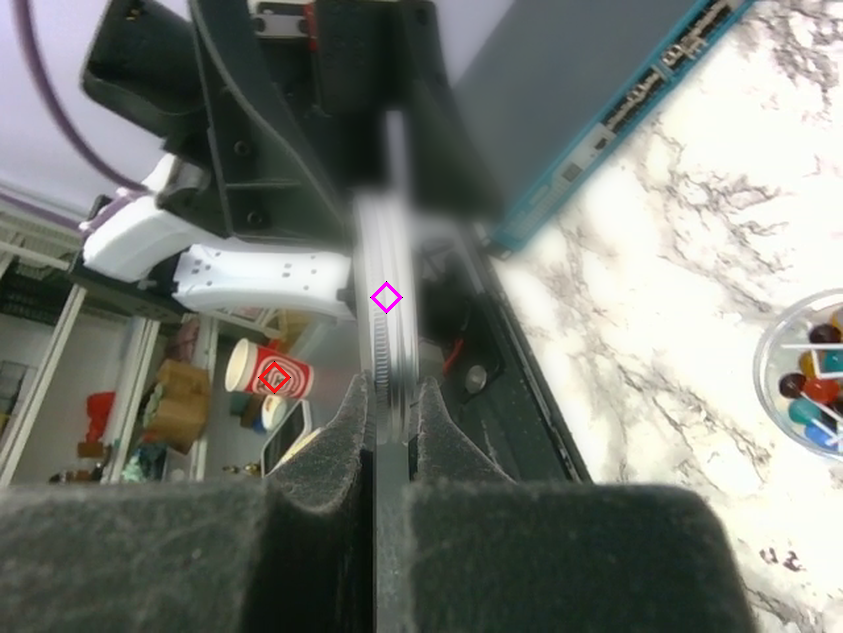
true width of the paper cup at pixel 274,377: 7 centimeters
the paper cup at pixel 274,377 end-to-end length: 14 centimeters
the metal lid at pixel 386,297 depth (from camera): 14 centimeters
